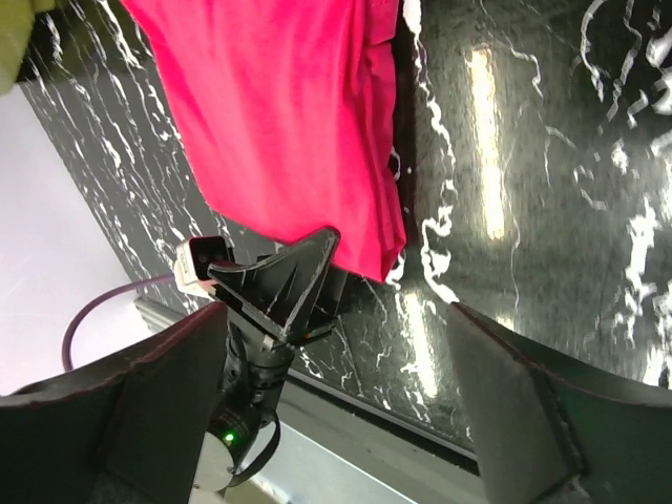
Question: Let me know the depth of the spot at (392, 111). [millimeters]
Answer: 238 mm

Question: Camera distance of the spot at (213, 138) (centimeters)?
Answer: 34.0 cm

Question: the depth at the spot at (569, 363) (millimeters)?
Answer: 88 mm

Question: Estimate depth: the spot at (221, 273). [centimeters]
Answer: 33.2 cm

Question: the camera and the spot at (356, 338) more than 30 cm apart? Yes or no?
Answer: yes

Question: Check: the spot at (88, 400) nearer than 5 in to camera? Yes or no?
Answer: yes

